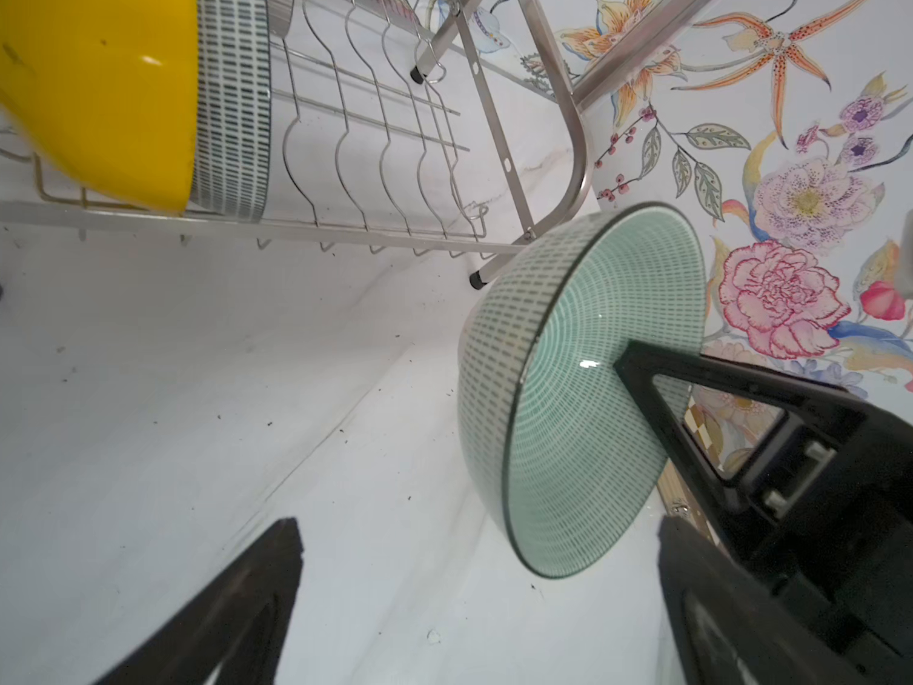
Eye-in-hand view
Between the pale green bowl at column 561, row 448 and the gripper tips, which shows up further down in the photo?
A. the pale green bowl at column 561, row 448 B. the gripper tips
B. the gripper tips
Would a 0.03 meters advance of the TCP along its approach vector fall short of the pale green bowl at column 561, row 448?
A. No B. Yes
B. Yes
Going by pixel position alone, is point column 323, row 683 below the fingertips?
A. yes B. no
A. yes
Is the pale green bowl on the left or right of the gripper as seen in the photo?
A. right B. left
A. right
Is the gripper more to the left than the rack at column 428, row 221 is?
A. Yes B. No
B. No
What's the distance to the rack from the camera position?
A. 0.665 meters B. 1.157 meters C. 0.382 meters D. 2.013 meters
C. 0.382 meters
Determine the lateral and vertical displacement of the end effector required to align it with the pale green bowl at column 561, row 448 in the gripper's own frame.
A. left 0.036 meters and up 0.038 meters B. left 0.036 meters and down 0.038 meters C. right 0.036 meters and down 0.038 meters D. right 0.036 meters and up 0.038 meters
C. right 0.036 meters and down 0.038 meters
